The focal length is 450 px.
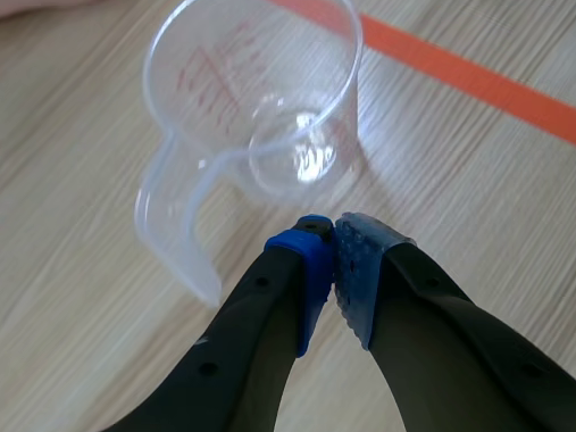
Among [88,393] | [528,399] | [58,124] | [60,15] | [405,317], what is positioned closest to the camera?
[528,399]

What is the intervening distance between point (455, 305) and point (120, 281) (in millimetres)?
220

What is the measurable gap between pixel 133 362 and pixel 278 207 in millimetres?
114

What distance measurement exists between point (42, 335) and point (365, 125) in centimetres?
22.2

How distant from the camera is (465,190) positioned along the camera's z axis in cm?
22.7

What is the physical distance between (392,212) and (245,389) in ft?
0.588

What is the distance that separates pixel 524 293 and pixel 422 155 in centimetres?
8.6

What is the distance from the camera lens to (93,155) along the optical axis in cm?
29.9

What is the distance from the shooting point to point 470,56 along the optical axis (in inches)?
9.98

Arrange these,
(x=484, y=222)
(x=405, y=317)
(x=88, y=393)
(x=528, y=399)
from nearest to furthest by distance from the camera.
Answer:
(x=528, y=399), (x=405, y=317), (x=484, y=222), (x=88, y=393)

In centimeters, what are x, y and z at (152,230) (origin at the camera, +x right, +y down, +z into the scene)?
(-8.0, 0.8, 26.5)

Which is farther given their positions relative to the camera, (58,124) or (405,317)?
(58,124)

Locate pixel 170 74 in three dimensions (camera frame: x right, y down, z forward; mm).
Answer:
(-53, -65, 205)

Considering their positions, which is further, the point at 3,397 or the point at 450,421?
the point at 3,397

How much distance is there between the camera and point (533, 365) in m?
0.066

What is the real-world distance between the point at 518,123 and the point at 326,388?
0.168m

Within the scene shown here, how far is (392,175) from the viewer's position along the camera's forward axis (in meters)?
0.240

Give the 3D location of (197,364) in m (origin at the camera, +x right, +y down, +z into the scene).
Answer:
(-0.014, 0.023, 0.070)

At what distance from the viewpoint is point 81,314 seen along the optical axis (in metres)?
0.258

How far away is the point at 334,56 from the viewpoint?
27.7 cm

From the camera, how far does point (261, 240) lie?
9.67 inches

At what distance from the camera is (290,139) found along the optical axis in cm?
25.7

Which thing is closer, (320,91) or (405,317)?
(405,317)
